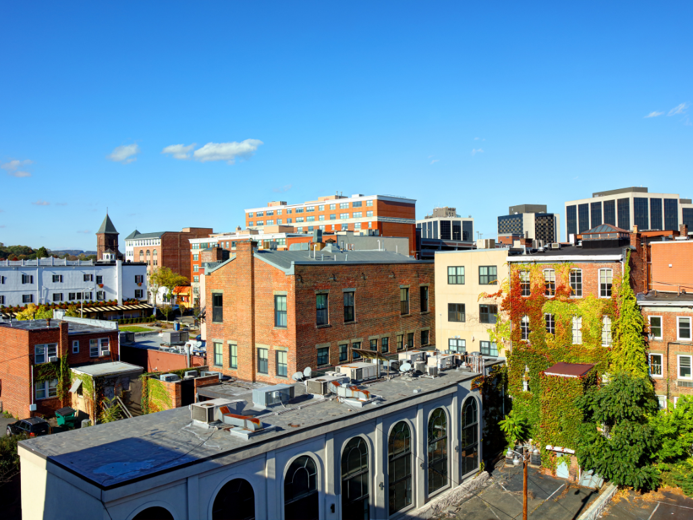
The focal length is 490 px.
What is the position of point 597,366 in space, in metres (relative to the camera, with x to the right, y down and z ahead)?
(18.14, 7.70, 35.26)

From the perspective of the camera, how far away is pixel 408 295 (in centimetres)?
4271

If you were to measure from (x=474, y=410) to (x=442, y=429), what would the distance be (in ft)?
13.8

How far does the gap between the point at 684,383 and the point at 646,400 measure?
3872 mm

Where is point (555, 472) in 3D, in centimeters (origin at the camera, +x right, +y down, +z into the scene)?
(1476, 1504, 3451)

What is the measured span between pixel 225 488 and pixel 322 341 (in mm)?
16825

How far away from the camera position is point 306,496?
20434 mm

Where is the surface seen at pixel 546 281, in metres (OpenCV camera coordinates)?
(15.68, 1.74, 38.27)

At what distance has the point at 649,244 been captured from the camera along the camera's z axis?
43940mm

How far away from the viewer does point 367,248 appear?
186 feet

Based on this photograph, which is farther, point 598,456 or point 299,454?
point 598,456

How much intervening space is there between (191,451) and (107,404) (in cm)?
2383

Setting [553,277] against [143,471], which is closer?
[143,471]

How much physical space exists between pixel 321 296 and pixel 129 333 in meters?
26.9

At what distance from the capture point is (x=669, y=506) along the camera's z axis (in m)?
29.1

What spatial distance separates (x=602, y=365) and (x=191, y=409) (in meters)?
28.9

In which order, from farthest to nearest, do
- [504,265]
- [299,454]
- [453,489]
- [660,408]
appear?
[504,265], [660,408], [453,489], [299,454]

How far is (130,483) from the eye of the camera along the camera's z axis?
14781 mm

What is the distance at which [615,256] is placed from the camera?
34771 millimetres

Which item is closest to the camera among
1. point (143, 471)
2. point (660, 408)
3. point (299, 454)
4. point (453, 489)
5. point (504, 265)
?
point (143, 471)

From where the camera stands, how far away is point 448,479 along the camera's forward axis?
95.2ft

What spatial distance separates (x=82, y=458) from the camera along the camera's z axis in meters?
17.0
